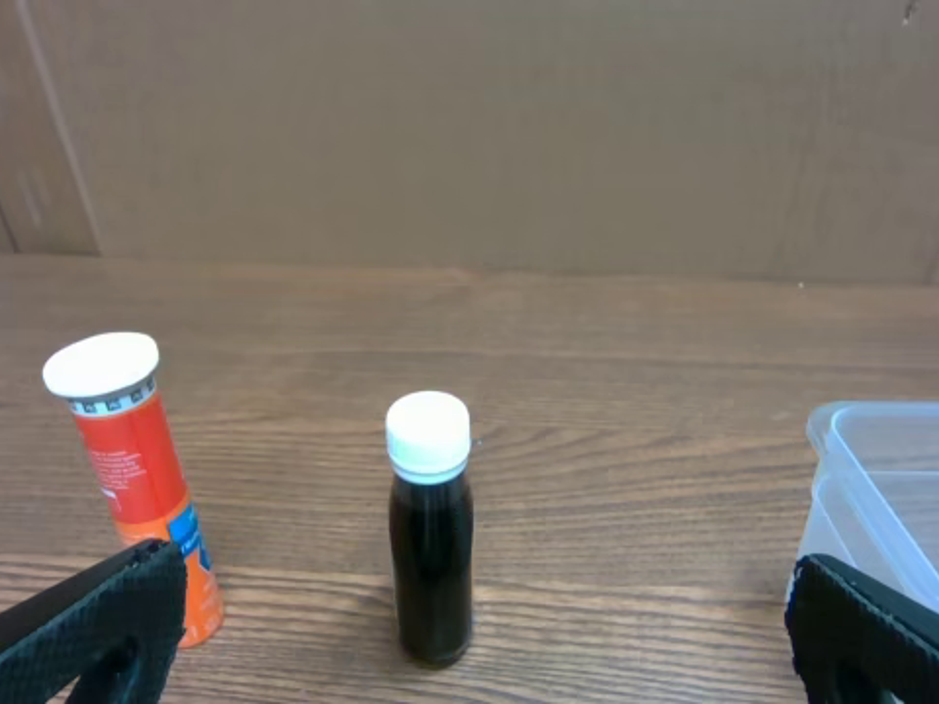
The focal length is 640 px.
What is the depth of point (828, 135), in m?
0.531
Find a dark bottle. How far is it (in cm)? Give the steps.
Location: (429, 419)
Opposite edges: (390, 528), (472, 527)
Apparent size = √((472 - 390)² + (528 - 527)²) = 82 px
True size ≈ 2.9 cm
Distance from the camera = focal length × true size / apparent size = 640 × 2.9 / 82 = 22.6 cm
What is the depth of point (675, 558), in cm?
31.1
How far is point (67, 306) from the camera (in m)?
0.545
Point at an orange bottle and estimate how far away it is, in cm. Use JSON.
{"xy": [98, 372], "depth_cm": 20.3}
